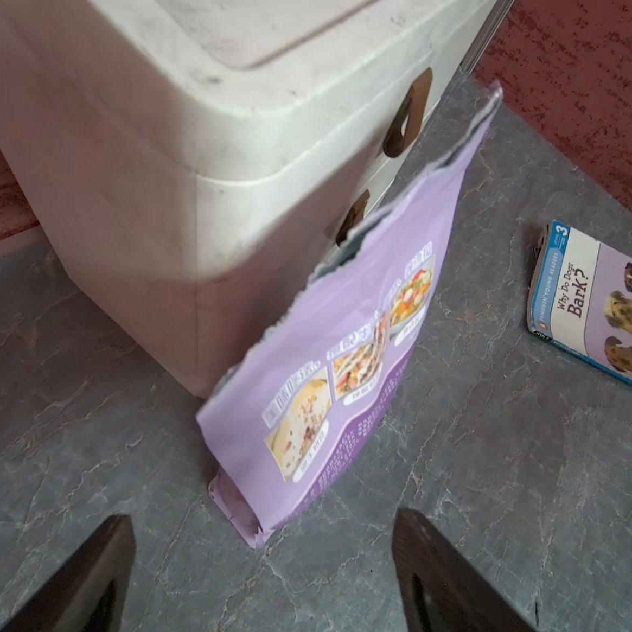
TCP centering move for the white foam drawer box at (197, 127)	left 0.017 m and up 0.088 m
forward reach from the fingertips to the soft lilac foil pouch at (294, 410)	0.058 m
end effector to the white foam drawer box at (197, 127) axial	0.045 m
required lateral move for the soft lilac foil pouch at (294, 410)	right
